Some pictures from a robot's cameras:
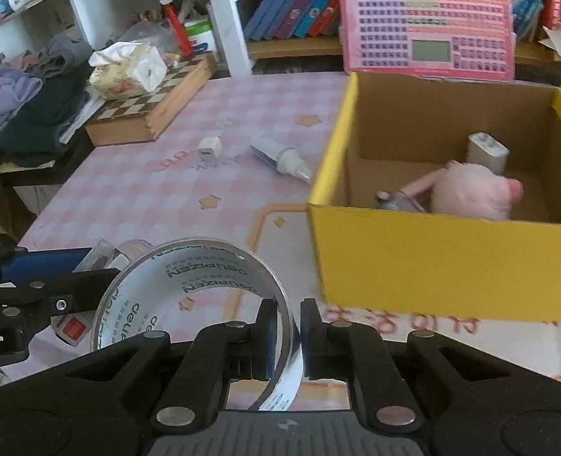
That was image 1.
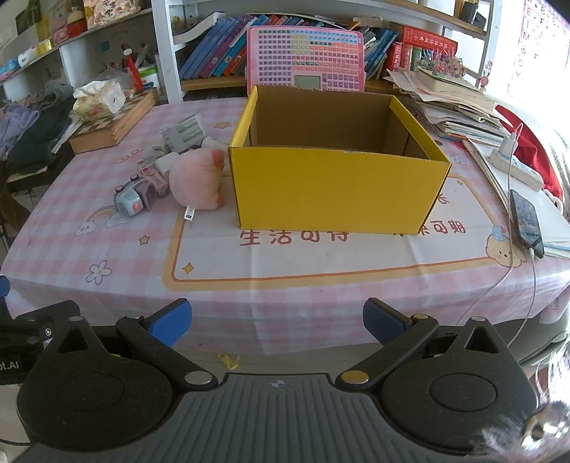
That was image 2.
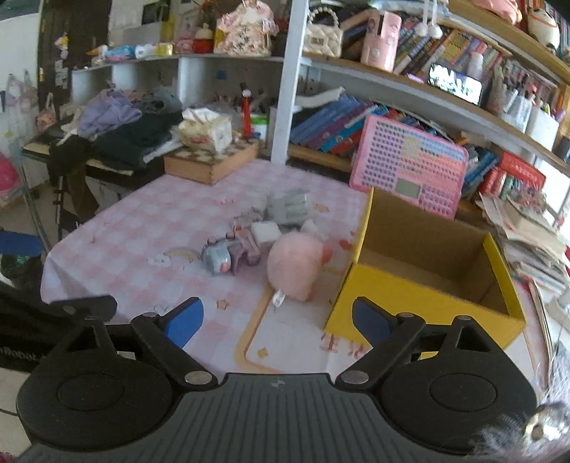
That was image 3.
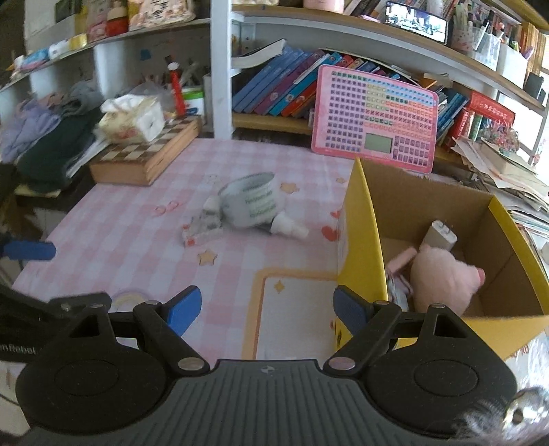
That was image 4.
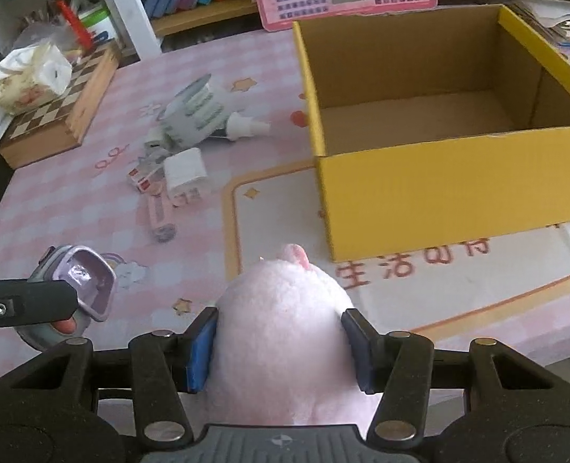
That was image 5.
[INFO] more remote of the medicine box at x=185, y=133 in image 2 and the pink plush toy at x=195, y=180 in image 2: the medicine box
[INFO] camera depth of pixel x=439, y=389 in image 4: 1.5 in
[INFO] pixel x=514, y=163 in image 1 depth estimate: 15.1 in
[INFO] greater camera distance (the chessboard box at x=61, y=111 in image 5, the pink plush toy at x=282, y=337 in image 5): the chessboard box
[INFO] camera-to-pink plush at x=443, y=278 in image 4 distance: 8.6 in
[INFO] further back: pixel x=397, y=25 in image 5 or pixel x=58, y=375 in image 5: pixel x=397, y=25 in image 5
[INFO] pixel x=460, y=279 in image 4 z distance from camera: 8.1 in
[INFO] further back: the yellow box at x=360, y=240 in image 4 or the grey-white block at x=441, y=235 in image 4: the grey-white block
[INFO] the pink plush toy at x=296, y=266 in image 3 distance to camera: 12.8 in
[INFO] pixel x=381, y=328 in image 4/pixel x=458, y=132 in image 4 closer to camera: pixel x=381, y=328 in image 4
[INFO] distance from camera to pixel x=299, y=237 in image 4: 13.2 in
